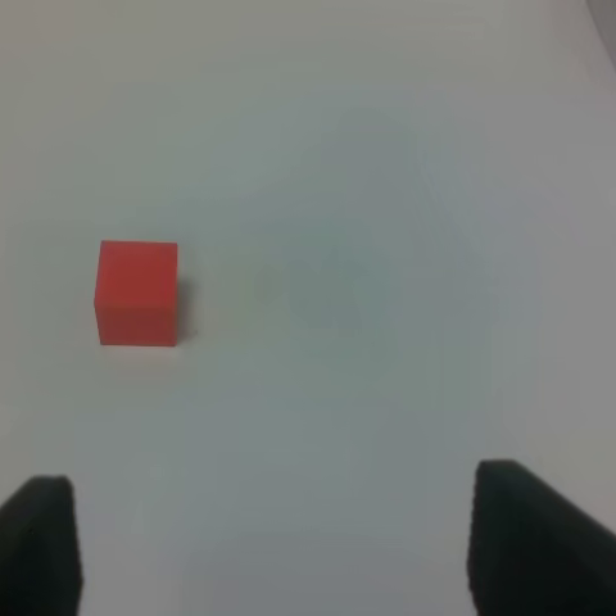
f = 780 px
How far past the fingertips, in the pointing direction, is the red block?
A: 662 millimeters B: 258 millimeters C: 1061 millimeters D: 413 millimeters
B

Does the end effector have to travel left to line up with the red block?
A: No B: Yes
B

